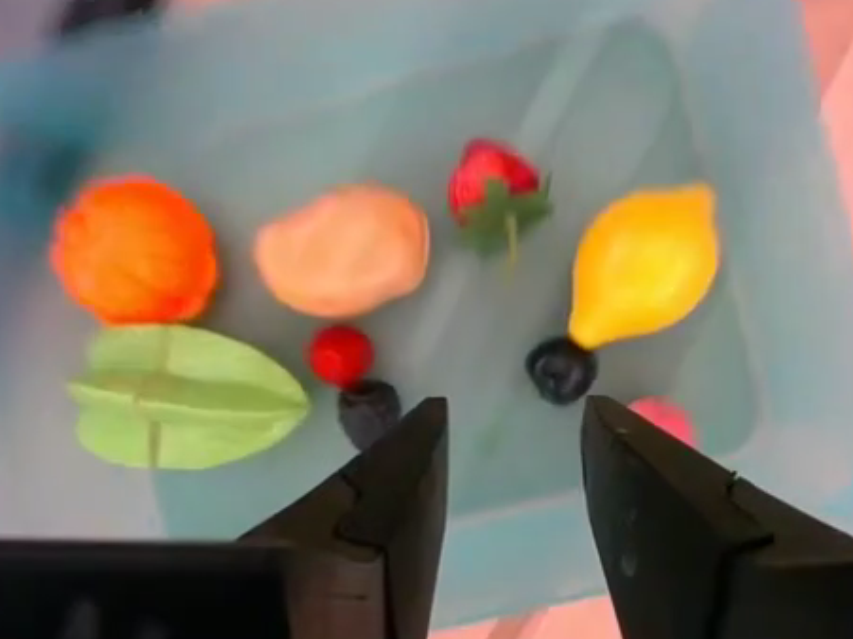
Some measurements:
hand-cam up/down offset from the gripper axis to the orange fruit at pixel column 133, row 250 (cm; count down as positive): -0.9
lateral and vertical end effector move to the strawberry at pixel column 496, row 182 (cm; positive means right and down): +0.0, -2.9
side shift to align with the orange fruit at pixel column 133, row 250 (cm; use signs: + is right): -11.8
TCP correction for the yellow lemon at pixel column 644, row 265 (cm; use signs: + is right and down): +4.3, -0.8
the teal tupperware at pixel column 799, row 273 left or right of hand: right
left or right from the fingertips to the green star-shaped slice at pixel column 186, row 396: left
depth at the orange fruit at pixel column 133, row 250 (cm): 19.8
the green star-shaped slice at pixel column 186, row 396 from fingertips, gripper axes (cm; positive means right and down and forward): -9.9, +3.5, +7.9
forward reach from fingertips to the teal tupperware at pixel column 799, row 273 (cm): 11.8
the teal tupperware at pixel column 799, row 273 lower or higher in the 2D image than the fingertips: higher
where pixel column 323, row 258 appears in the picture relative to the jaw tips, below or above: above
